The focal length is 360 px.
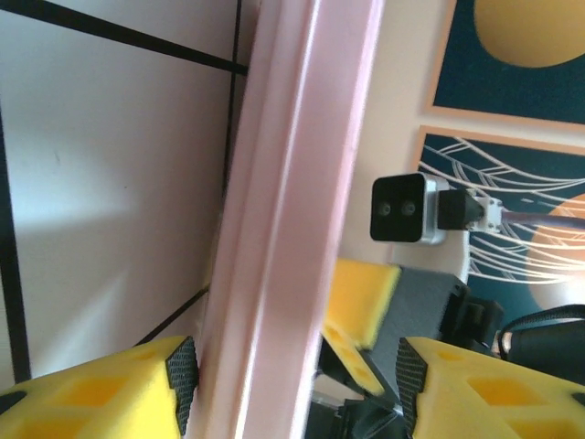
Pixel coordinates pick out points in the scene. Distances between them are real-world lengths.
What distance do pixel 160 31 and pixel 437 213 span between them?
0.169 m

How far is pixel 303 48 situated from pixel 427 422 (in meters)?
0.090

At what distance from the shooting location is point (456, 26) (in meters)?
0.525

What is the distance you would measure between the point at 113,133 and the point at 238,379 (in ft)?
0.235

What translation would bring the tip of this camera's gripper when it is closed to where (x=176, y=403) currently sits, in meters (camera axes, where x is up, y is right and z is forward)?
(-0.006, -0.027, -0.014)

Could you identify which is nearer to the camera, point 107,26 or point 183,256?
point 107,26

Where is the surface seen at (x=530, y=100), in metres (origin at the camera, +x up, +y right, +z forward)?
(0.178, 0.351, 0.524)

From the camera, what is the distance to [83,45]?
0.081 meters

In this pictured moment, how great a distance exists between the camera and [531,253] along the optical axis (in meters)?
0.562

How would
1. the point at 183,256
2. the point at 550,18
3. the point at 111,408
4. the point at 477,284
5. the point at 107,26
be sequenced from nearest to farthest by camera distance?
1. the point at 111,408
2. the point at 107,26
3. the point at 183,256
4. the point at 550,18
5. the point at 477,284

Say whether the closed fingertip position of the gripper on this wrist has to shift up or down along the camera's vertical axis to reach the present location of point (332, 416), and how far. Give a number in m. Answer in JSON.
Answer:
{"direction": "down", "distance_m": 0.163}

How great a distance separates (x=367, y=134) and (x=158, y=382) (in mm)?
566

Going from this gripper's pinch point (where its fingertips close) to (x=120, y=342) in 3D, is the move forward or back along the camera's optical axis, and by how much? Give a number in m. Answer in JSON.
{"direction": "forward", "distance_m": 0.022}

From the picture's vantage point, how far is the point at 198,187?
145 millimetres

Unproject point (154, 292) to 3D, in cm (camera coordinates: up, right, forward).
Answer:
(-2.5, -4.9, 13.0)

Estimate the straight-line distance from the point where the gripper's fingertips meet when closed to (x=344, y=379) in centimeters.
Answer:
11.5

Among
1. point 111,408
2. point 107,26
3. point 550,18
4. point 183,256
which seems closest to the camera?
point 111,408

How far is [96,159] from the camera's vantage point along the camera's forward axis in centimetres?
9.1

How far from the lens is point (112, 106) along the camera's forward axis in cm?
9.2

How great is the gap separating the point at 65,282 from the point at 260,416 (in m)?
0.060

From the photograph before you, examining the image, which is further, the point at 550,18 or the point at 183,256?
the point at 550,18

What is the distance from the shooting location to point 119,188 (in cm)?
10.1

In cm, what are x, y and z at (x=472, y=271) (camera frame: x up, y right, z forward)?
(-8.2, 30.0, 59.5)

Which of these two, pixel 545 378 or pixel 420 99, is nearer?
pixel 545 378

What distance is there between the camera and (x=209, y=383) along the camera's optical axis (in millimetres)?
93

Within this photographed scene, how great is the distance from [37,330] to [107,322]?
0.079 feet

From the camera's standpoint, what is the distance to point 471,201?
203 mm
